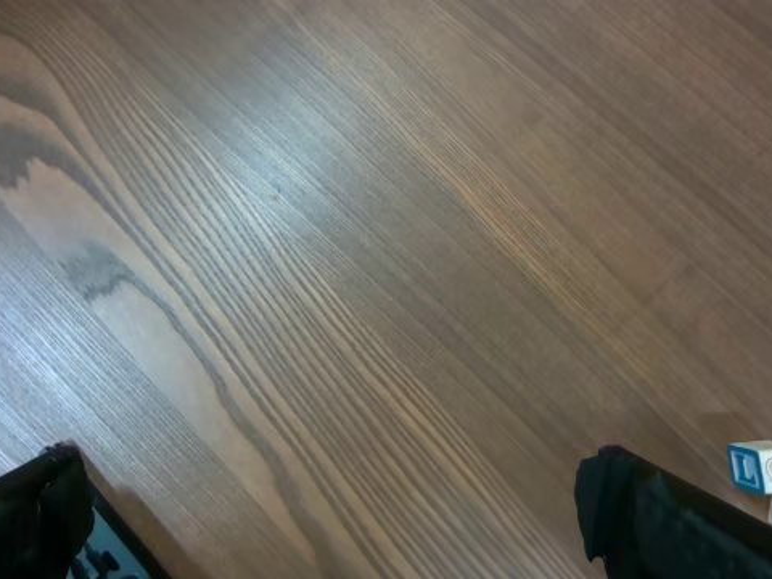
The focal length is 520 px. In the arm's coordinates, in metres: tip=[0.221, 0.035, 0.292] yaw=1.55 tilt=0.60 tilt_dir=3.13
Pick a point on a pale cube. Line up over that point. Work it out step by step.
Pale cube: pixel (767, 464)
Spot straight below the gripper: (342, 392)
Error right in the image ≈ 0.296 m
Error up in the image ≈ -0.045 m
Image right, in the arm's axes = (cos(yaw), sin(yaw)) = (cos(1.55), sin(1.55)) = (0.021, 1.000)
Image up, in the arm's axes = (-sin(yaw), cos(yaw)) = (-1.000, 0.021)
Move = error right × image right + error up × image up = 0.296 × (0.021, 1.000) + (-0.045) × (-1.000, 0.021) = (0.051, 0.295) m
New position = tip + move = (0.221, 0.035) + (0.051, 0.295) = (0.272, 0.330) m
Length of the move = √(0.051² + 0.295²) = 0.299 m
Lined up already (within 0.02 m)? 0.299 ≥ 0.02, so no
